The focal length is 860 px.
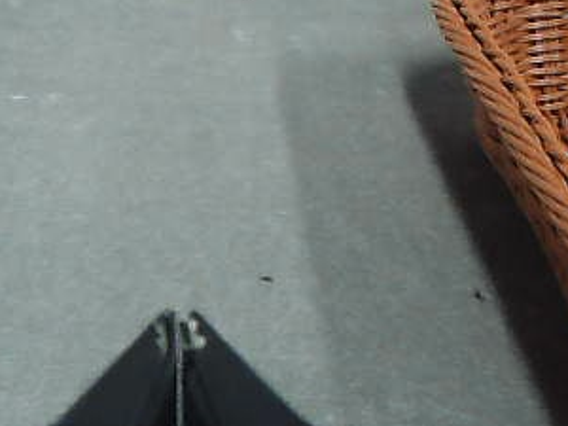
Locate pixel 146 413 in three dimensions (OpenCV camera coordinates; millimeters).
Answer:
(-15, 23, 97)

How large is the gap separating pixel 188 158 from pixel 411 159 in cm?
9.4

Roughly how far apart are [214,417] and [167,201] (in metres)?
0.244

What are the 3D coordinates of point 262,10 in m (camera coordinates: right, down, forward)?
(-0.012, -0.113, 0.475)

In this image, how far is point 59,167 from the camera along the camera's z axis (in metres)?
0.348

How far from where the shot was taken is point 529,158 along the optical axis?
268 millimetres

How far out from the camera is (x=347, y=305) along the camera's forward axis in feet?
0.985

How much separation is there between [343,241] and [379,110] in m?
0.096

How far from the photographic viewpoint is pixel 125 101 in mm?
392

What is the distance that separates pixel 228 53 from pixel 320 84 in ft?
0.171

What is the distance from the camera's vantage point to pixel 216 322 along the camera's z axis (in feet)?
0.944

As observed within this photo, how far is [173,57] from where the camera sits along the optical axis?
0.428 meters

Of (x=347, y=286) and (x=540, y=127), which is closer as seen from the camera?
(x=540, y=127)

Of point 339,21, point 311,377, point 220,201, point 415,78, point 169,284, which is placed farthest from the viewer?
point 339,21

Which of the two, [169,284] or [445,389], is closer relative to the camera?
[445,389]

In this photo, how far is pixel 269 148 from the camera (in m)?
0.370

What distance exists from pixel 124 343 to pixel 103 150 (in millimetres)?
110

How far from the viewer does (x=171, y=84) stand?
0.407 metres

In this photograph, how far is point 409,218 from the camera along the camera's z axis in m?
0.340

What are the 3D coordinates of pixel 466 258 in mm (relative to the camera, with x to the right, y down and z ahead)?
(65, 16, 324)

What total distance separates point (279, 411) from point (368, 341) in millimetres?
192

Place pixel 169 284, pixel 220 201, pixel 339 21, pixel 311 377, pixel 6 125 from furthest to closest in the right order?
pixel 339 21, pixel 6 125, pixel 220 201, pixel 169 284, pixel 311 377

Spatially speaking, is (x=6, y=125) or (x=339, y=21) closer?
(x=6, y=125)
